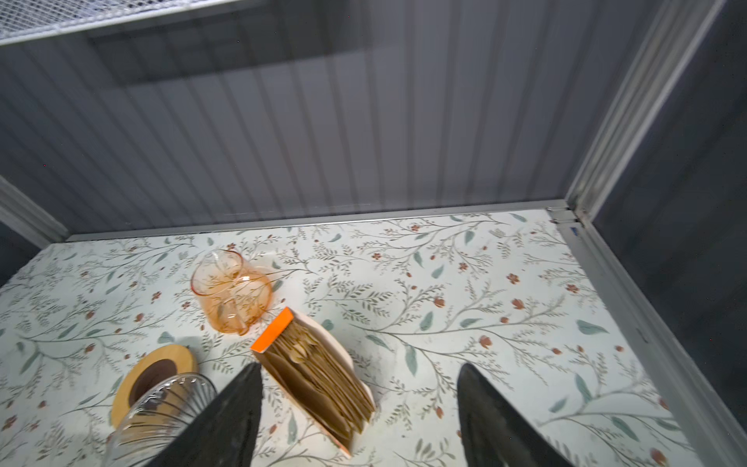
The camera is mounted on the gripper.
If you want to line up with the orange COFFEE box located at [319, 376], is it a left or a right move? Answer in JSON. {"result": "left"}
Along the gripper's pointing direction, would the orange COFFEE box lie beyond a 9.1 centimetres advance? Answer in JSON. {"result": true}
